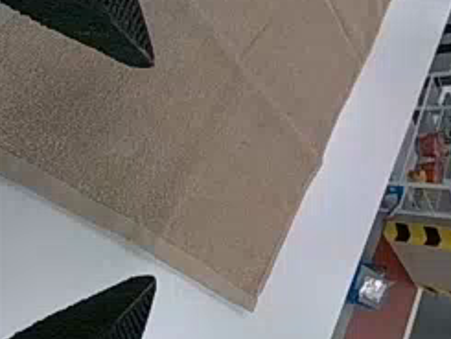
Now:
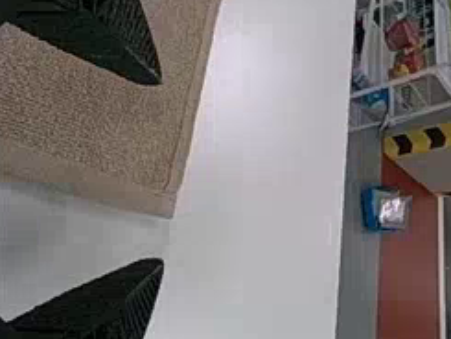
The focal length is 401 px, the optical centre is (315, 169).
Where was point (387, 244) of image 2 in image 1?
[358, 319]
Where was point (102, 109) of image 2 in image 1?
[244, 236]
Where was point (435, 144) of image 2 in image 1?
[429, 242]
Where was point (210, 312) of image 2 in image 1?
out of view
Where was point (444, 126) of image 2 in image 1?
[442, 229]
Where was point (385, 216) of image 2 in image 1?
[365, 292]
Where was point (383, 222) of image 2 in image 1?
[361, 296]
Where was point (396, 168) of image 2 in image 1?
[390, 251]
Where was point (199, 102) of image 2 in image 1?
[286, 233]
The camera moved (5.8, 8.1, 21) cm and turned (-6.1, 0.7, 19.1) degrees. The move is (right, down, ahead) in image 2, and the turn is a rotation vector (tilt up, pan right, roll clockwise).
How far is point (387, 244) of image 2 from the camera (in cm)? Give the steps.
In image 1: (358, 319)
Lens distortion: small
Corrected for the turn = (358, 319) rotated by (6.1, -0.7, -19.1) degrees = (390, 252)
Shift in y = 252 - 244 = 8 px, too small to triangulate
Depth by eye ~ 216.1 cm
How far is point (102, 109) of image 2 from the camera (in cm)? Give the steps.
In image 1: (244, 236)
Lens distortion: small
Corrected for the turn = (244, 236) rotated by (6.1, -0.7, -19.1) degrees = (259, 214)
Shift in x = 259 - 102 = 157 px
Pixels from centre = 259 - 315 = -56 px
Depth = (focal length * move right - pixels from centre * move ahead) / shift = (401 * 5.8 - (-56) * 21) / 157 = (2325.8 - (-1176)) / 157 = 3501.8 / 157 = 22.3 cm
